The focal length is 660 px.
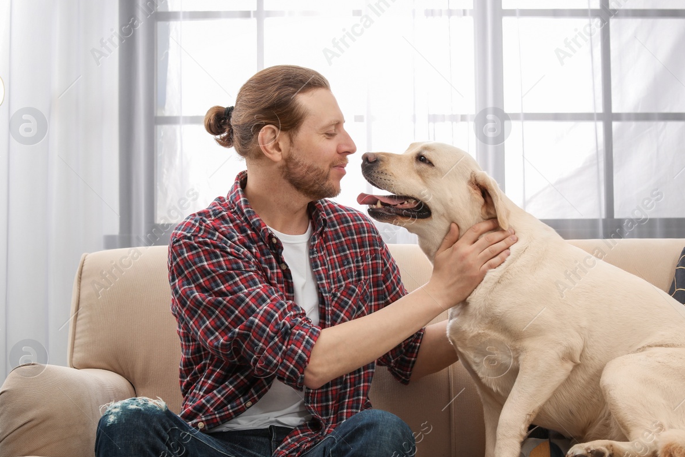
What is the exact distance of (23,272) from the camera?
2.78m

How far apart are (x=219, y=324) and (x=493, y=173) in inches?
65.3

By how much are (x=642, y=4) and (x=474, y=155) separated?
104cm

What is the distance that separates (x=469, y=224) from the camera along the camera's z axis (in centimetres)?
162

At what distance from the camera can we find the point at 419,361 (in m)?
1.83

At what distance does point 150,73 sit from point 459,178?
1.78 metres

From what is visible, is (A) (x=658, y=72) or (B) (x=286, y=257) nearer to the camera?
(B) (x=286, y=257)

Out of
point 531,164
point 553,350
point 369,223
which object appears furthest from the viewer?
point 531,164

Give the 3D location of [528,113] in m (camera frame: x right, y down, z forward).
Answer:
(0.81, -0.50, 2.83)

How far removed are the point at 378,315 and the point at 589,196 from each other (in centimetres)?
170

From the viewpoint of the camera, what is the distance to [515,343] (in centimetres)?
153

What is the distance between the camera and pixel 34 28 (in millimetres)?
2859

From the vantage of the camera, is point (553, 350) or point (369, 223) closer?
point (553, 350)

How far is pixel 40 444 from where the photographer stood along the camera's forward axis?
5.06ft

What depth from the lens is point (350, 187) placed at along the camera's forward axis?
9.05ft

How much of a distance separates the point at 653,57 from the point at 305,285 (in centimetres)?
209

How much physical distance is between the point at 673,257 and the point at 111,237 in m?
2.18

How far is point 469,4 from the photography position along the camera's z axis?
2838 mm

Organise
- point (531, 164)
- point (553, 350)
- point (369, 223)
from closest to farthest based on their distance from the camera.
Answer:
point (553, 350)
point (369, 223)
point (531, 164)

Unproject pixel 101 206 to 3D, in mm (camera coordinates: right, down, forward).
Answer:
(-1020, -93, 2848)

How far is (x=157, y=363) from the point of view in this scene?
201 cm

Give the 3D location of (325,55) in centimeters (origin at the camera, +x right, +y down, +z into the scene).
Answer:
(-7, -74, 284)

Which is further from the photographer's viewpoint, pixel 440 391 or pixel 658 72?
pixel 658 72
